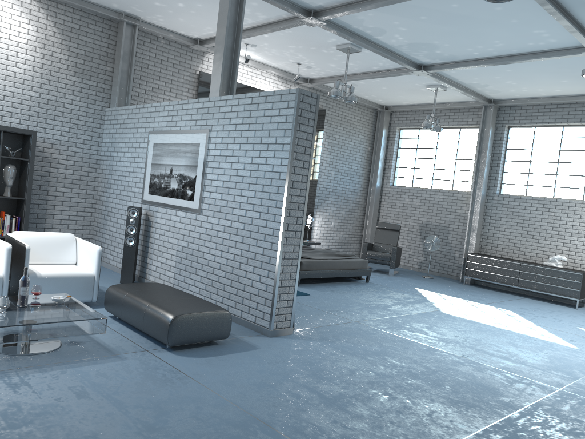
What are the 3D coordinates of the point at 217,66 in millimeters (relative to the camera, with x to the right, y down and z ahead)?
(-900, -1830, 6068)

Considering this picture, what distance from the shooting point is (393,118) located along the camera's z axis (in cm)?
1299

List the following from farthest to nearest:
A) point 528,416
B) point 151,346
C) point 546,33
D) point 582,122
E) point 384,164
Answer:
point 384,164, point 582,122, point 546,33, point 151,346, point 528,416

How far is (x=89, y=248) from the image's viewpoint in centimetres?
556

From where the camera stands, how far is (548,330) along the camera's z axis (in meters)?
7.04

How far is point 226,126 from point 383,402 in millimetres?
3502

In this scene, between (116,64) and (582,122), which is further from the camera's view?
(582,122)

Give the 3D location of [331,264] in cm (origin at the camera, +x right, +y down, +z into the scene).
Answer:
(68, 77, 874)

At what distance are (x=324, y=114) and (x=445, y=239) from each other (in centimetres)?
402

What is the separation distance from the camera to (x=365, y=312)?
22.3 feet

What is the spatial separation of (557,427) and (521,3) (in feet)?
15.5

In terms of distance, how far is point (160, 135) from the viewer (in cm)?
686

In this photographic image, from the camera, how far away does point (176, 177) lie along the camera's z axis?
21.4ft

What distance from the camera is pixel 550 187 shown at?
34.0 ft

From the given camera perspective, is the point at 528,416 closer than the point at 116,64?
Yes

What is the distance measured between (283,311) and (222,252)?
1058 millimetres

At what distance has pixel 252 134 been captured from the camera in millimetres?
5472

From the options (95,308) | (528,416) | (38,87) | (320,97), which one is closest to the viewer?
(528,416)

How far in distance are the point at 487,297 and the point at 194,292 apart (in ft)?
19.2

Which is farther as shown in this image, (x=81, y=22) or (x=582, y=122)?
(x=582, y=122)

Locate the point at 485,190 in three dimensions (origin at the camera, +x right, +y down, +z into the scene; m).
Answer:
(4.17, -0.64, 10.97)

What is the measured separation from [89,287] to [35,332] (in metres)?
1.58

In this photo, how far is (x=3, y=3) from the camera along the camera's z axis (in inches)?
278
